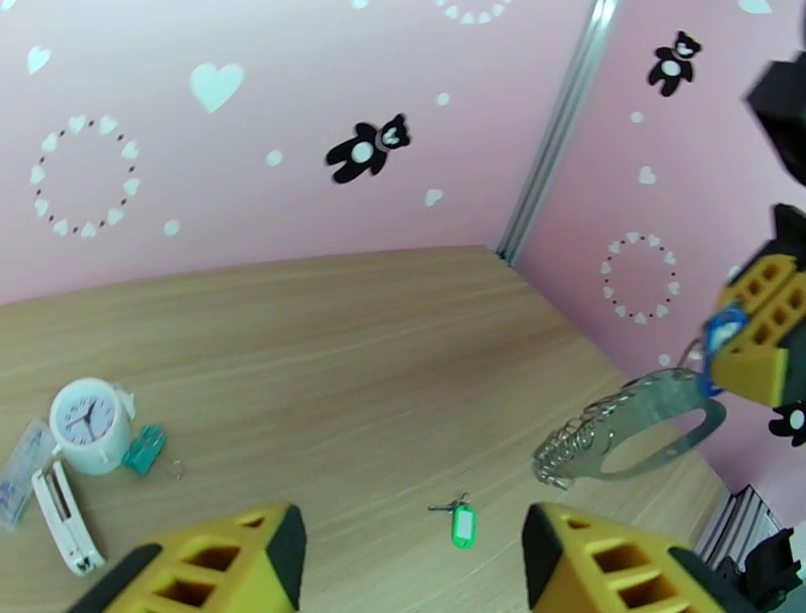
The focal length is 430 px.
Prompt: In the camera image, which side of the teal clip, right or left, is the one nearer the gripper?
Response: Right

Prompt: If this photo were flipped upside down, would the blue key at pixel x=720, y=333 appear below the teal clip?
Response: Yes

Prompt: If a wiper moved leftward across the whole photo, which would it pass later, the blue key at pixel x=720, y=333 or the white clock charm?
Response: The white clock charm

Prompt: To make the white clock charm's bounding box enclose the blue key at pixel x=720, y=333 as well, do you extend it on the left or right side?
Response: Right

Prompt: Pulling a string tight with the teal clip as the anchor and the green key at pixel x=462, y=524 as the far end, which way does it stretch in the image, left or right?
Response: Right

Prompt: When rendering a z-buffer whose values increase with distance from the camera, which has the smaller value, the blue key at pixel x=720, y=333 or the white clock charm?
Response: The blue key

